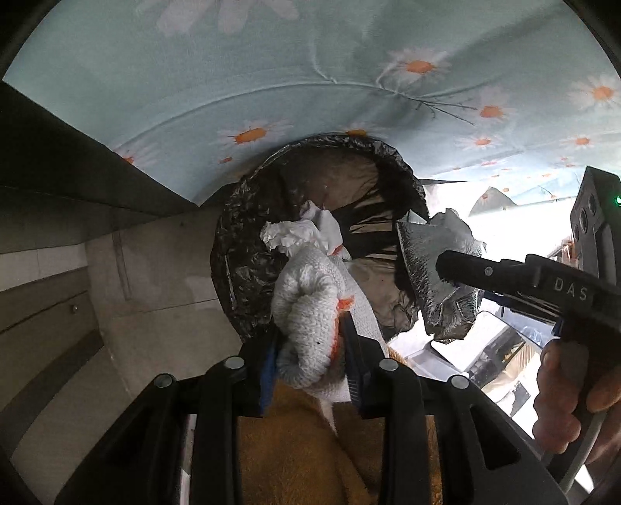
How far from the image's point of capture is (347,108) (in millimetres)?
148

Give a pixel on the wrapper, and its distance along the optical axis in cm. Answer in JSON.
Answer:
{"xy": [434, 272], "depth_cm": 14.0}

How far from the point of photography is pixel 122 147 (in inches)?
3.54

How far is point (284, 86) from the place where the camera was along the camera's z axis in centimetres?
10.3

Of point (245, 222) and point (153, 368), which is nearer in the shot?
point (245, 222)

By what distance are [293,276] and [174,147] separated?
0.118m

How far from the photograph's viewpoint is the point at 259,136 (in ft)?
0.570

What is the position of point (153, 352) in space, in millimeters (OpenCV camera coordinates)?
(-539, 316, 643)

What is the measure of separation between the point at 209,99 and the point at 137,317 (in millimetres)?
783

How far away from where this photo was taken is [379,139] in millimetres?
216

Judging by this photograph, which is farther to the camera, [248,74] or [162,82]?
[248,74]

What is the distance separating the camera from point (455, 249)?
0.457ft

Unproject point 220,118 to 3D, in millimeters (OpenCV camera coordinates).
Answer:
(-54, -84, 117)

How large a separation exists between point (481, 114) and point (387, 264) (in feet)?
0.715

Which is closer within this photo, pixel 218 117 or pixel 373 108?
pixel 218 117

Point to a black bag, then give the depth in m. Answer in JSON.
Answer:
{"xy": [240, 248], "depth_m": 0.231}

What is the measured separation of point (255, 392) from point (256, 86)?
13.2cm

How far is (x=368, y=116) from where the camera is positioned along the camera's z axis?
164 millimetres

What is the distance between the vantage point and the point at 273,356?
0.089 metres
